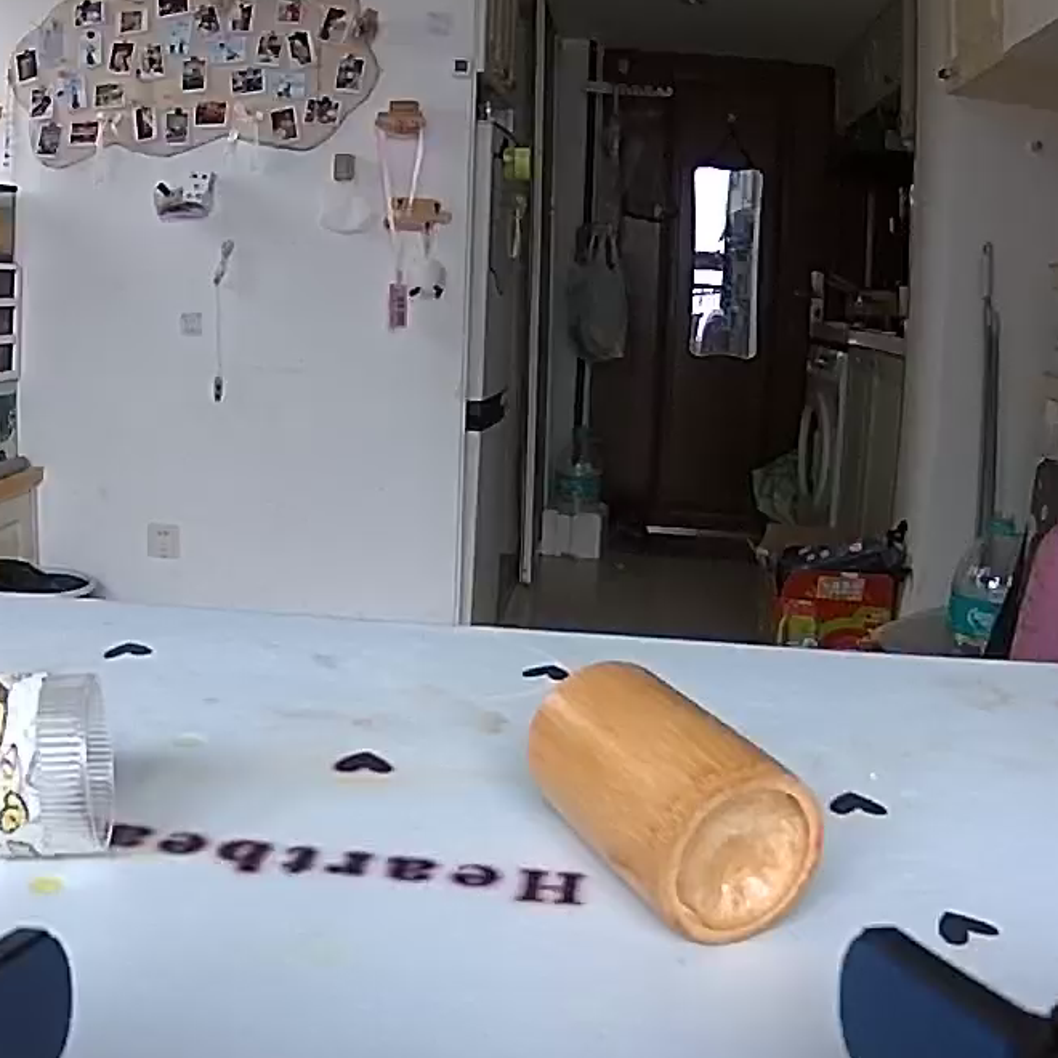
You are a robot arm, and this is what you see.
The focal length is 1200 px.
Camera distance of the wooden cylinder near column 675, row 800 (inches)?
15.9 inches
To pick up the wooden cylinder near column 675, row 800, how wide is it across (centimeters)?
6.8 centimeters
